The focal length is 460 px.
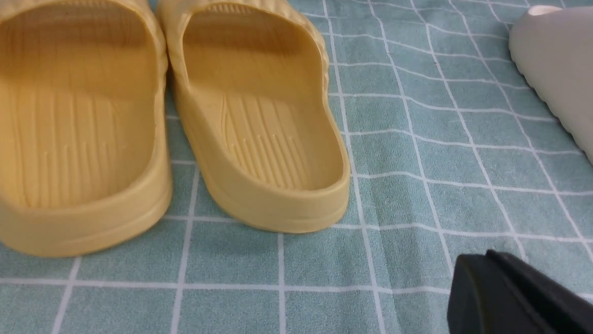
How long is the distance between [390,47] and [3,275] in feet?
1.064

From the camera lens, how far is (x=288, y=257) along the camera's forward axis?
0.772 feet

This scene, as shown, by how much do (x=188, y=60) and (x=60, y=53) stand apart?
76mm

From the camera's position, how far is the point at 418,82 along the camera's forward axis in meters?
0.367

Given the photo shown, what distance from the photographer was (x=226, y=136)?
0.271 meters

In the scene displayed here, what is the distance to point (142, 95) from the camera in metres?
0.273

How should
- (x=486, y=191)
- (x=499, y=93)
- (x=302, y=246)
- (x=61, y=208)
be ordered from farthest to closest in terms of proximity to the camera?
(x=499, y=93), (x=486, y=191), (x=302, y=246), (x=61, y=208)

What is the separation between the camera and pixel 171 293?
21.3cm

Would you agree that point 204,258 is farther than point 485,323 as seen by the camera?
Yes

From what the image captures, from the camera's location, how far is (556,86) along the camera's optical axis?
35.9 cm

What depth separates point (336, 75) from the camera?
0.355 meters

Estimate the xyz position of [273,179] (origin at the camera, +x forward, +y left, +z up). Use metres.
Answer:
(0.254, 0.013, -0.007)

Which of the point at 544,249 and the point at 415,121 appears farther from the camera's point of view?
the point at 415,121

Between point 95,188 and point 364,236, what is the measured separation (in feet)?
0.466

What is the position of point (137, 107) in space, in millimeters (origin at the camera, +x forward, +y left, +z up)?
(269, 92, 35)

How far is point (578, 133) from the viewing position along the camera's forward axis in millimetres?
338

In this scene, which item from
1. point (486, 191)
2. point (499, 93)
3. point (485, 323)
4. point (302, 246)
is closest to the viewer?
point (485, 323)

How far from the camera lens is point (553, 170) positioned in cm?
31.9

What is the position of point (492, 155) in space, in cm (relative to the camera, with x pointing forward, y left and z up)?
(32.0, -13.8, 0.8)

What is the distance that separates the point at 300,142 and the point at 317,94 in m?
0.037

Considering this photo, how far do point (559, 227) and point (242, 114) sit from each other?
0.688ft

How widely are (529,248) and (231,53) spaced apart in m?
0.227

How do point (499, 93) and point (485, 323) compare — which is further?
point (499, 93)
